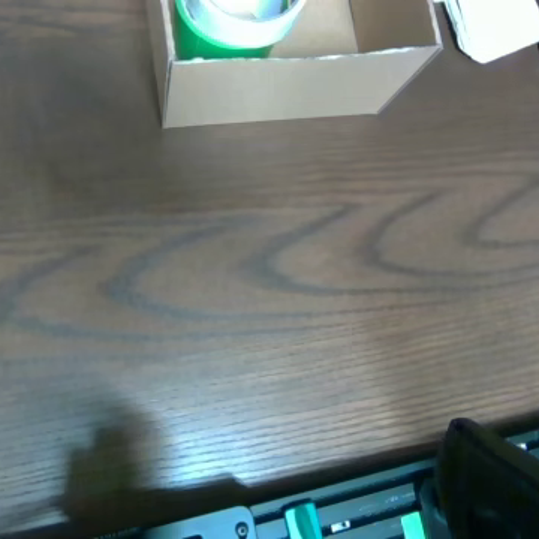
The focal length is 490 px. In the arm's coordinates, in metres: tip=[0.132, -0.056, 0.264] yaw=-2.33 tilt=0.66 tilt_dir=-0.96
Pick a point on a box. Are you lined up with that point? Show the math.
Box: at (346, 36)
Where the gripper would land if lowered straight down: (153, 381)
Gap right in the image ≈ 0.164 m
Gap up in the image ≈ 0.304 m
Image right, in the arm's axes = (cos(yaw), sin(yaw)) = (cos(-2.33), sin(-2.33)) = (-0.688, -0.725)
Image up, in the arm's axes = (-sin(yaw), cos(yaw)) = (0.725, -0.688)
Move = gap right × image right + gap up × image up = 0.164 × (-0.688, -0.725) + 0.304 × (0.725, -0.688) = (0.108, -0.328) m
New position = tip + move = (0.132, -0.056) + (0.108, -0.328) = (0.240, -0.384) m
Distance to move = √(0.108² + (-0.328)²) = 0.345 m
Lined up (within 0.02 m)? 0.345 ≥ 0.02, so no
